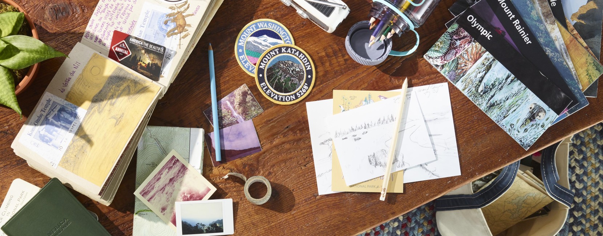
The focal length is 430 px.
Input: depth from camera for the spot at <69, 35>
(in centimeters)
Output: Close to 59.2 cm.
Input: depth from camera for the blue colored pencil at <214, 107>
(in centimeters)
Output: Close to 60.8 cm.
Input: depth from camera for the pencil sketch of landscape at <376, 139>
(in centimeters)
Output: Close to 62.8 cm.
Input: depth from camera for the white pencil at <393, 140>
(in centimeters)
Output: Close to 62.2 cm.
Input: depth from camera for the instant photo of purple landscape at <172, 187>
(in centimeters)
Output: Close to 60.3 cm.
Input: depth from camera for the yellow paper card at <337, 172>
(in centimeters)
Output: Close to 62.4 cm.
